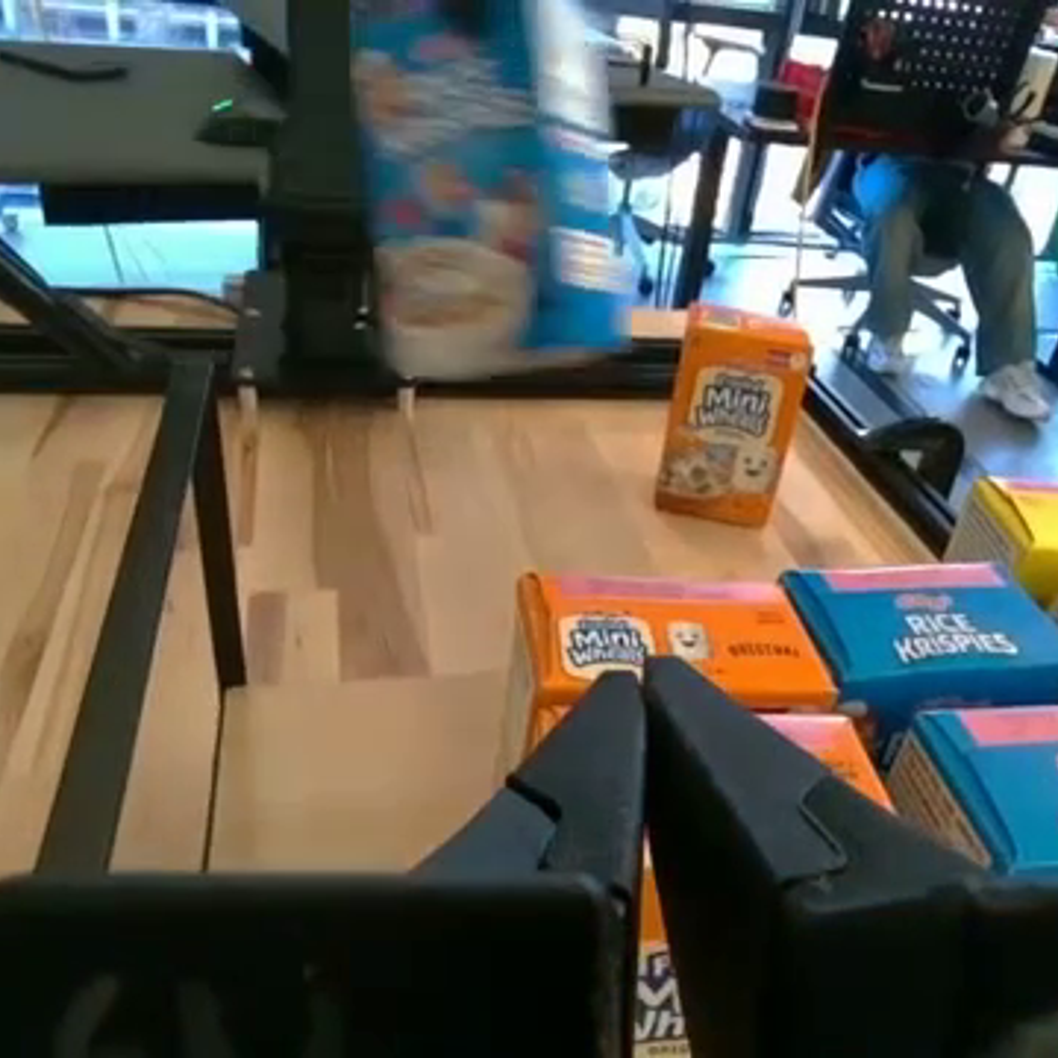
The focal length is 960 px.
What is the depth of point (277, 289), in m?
0.746
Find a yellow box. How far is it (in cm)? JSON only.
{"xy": [1044, 527], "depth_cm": 29.5}
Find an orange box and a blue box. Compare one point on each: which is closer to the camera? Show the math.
Orange box: pixel (745, 368), depth ≈ 54.6 cm
Blue box: pixel (933, 633), depth ≈ 24.3 cm
Comparison: 24.3 < 54.6
Closer to the camera: blue box
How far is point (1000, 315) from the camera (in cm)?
313.8
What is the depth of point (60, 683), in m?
0.421
